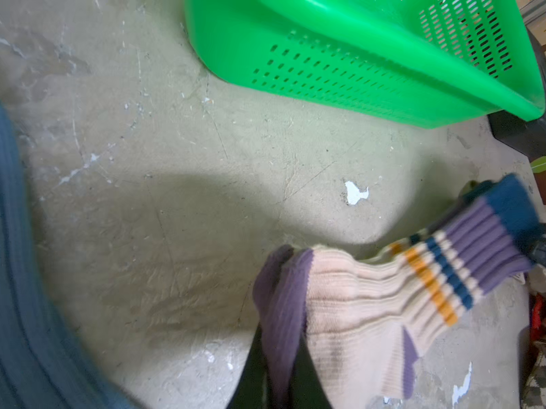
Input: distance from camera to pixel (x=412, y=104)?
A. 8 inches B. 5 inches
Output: A
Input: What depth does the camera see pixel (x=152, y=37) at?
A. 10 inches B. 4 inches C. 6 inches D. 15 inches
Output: C
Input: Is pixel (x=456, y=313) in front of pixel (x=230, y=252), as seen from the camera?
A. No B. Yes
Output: A
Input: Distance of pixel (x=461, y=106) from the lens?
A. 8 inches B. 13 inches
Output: A
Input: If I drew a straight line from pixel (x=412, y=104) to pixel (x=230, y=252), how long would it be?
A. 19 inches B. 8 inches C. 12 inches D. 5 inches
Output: B
